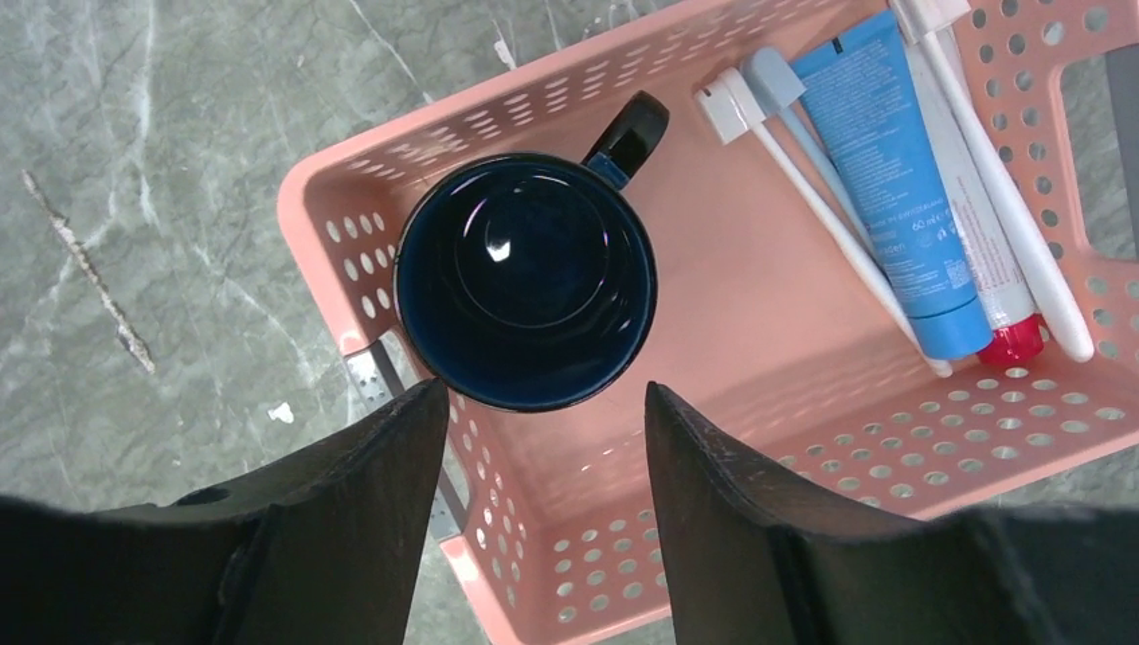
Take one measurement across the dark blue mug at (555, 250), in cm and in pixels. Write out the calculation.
True size ≈ 8.3 cm
Edges: (402, 240), (651, 257)
Size in pixels = √((651 − 402)² + (257 − 240)²) = 250 px
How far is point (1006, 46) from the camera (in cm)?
23.4
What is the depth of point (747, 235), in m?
0.279
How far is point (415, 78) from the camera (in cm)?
26.1
